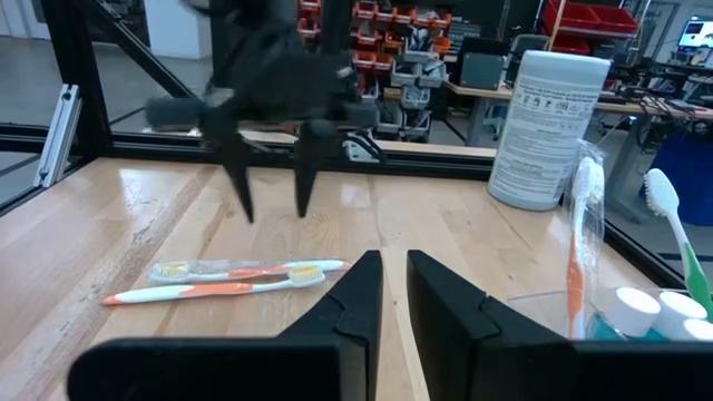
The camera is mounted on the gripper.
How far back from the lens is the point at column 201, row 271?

Around 34.4 centimeters.

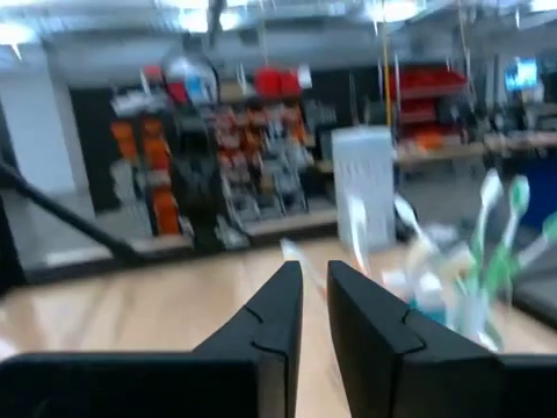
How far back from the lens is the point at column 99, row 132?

Around 374.3 centimeters.

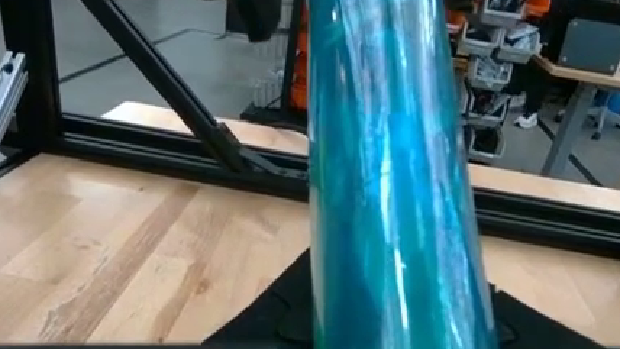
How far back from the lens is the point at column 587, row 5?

Around 176.0 centimeters.

